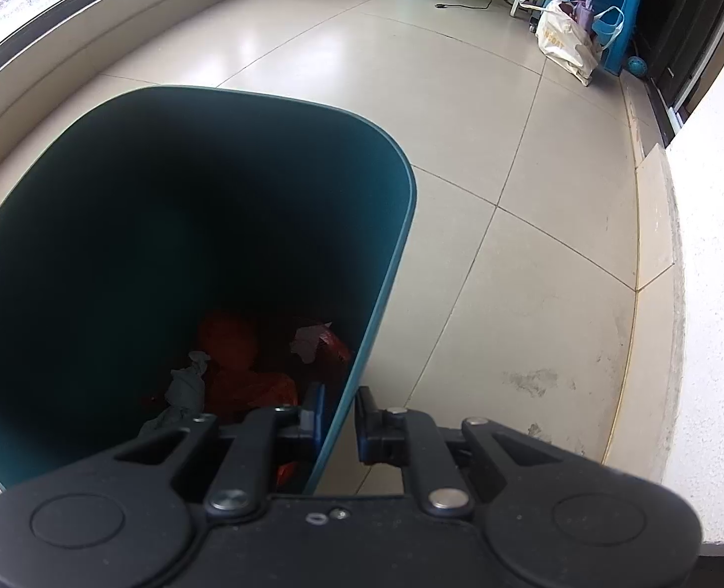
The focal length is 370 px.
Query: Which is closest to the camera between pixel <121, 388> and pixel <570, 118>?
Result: Should be pixel <121, 388>.
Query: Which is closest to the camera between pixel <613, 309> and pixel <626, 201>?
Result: Should be pixel <613, 309>.
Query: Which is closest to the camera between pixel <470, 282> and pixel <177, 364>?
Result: Should be pixel <177, 364>.
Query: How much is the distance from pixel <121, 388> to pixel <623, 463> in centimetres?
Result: approx 52.1 centimeters
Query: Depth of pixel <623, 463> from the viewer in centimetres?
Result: It's roughly 31.3 centimeters from the lens.
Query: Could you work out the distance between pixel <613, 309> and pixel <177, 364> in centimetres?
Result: It comes to 58.0 centimeters.
